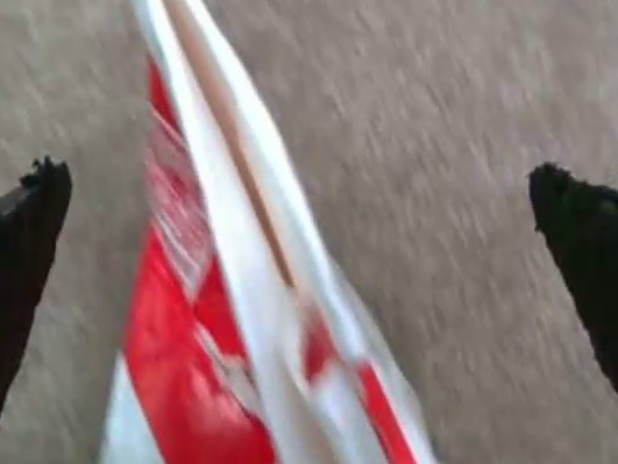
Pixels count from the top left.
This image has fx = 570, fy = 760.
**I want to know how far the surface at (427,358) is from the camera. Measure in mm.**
159 mm

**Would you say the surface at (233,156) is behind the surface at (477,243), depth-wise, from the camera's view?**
nope

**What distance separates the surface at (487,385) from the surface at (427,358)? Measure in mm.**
17 mm

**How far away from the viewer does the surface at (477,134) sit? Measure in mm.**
173 mm

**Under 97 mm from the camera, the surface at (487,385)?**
nope

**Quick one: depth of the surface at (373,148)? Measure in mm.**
166 mm

